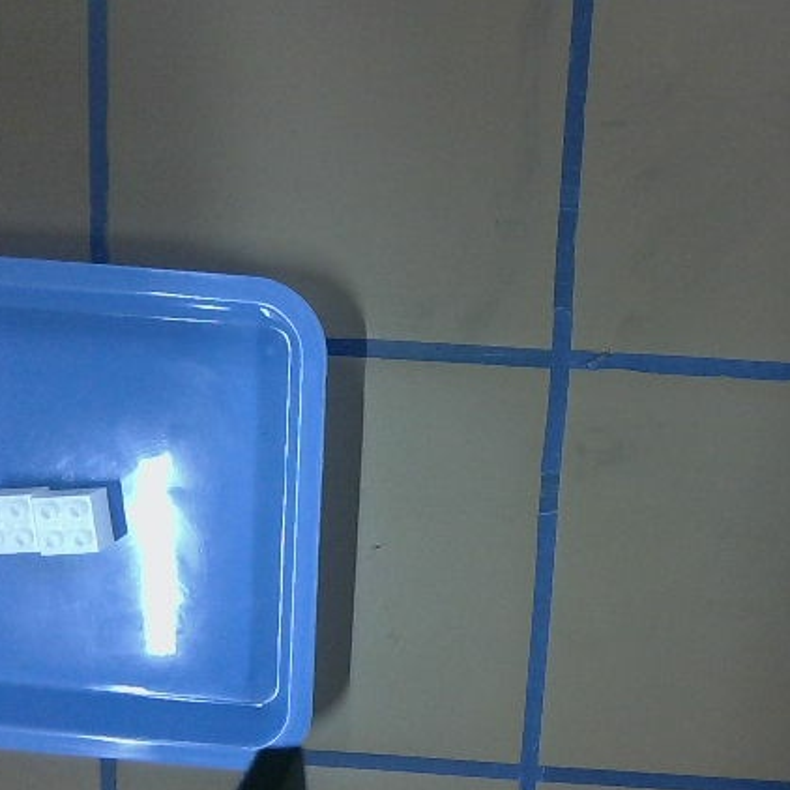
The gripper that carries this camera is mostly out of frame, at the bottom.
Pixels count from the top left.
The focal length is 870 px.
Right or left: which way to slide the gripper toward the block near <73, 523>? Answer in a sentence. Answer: Aligning the TCP with the block near <73, 523> requires a shift to the left.
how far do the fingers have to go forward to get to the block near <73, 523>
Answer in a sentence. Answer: For the fingertips to be even with the block near <73, 523>, the arm must advance 30.3 cm.
